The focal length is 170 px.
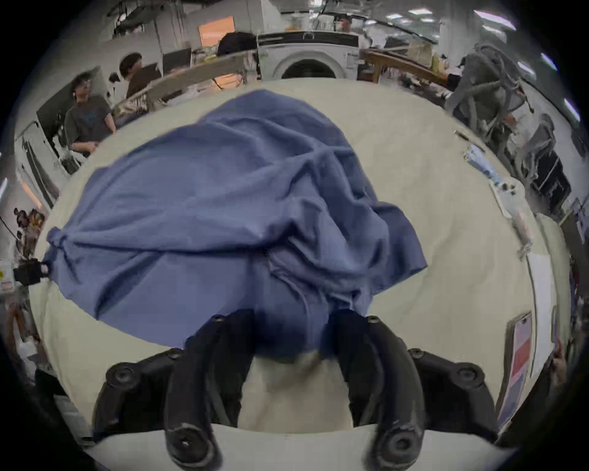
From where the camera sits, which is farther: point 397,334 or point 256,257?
point 256,257

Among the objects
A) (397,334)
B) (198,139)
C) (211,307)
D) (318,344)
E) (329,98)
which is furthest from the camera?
(329,98)

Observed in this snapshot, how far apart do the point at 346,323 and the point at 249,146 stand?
250 millimetres

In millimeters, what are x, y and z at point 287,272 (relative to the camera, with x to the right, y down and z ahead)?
(-6, 35, 161)

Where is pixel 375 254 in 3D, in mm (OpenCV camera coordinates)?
(78, 18, 157)

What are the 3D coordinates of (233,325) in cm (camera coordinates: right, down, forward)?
(-4.6, 6.8, 11.6)

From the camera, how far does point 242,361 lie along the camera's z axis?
0.351 ft

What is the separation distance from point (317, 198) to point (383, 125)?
21.0 centimetres

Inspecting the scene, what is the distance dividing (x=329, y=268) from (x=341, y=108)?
32.3cm

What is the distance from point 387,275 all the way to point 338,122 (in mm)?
243

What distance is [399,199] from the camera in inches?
5.95

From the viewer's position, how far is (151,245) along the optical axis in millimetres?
169

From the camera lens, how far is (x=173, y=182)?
0.741ft

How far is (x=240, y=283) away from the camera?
0.165 meters

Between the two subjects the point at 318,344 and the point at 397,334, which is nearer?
the point at 397,334

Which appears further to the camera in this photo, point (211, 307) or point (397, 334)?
point (211, 307)

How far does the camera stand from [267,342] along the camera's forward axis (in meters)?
0.139

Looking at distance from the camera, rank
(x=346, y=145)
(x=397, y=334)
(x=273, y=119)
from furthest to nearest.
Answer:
(x=346, y=145) → (x=273, y=119) → (x=397, y=334)

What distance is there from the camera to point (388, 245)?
0.162 meters

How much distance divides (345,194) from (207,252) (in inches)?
6.43

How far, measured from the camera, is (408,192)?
156mm

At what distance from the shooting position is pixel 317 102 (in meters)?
0.304

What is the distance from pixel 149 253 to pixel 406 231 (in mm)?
306
